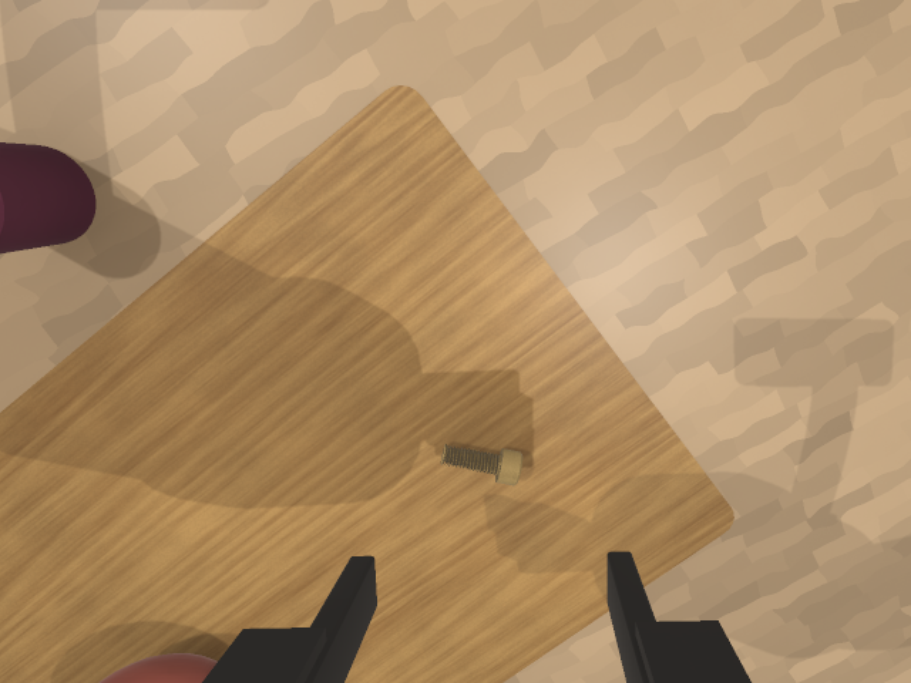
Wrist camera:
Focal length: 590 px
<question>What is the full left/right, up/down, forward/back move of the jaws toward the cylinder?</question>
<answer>left 125 mm, up 97 mm, forward 10 mm</answer>
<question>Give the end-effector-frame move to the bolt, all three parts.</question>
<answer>left 5 mm, up 10 mm, forward 60 mm</answer>
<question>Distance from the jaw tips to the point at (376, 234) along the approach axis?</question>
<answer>55 mm</answer>
